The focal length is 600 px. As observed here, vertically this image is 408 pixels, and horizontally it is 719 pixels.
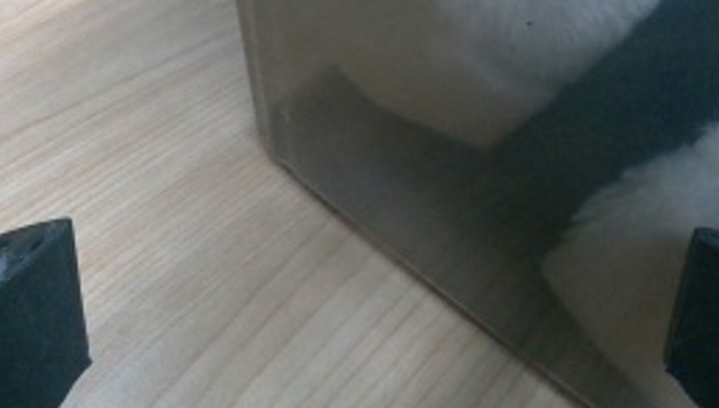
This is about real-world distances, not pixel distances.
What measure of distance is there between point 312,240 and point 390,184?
0.108ft

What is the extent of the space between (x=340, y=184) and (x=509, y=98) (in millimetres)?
78

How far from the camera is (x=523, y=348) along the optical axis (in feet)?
0.516

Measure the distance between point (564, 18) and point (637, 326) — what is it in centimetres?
5.8

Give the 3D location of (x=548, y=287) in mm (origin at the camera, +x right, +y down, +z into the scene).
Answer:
(39, 17, 128)

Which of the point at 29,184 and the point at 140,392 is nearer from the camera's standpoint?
the point at 140,392

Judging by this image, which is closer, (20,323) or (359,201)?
(20,323)

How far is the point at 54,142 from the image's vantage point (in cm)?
18.6

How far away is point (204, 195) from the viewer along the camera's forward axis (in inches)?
7.11

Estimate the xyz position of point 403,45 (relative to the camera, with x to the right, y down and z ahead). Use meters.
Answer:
(0.008, -0.029, 0.111)

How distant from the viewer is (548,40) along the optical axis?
0.090 meters

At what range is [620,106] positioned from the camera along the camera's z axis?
9.2 cm

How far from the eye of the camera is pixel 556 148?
0.327 feet

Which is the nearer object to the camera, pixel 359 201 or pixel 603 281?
pixel 603 281

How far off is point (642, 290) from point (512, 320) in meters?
0.052

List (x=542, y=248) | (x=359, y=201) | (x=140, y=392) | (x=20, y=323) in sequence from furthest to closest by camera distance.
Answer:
(x=359, y=201), (x=140, y=392), (x=542, y=248), (x=20, y=323)

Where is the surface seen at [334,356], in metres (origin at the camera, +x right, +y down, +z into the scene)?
(-0.007, 0.040, 0.155)

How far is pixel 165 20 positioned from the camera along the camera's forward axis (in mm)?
228

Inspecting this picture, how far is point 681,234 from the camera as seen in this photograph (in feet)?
0.307

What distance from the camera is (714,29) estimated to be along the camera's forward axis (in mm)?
85

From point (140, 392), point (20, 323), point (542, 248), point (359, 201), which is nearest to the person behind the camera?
point (20, 323)

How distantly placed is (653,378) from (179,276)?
0.116m

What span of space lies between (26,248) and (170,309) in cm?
8.4
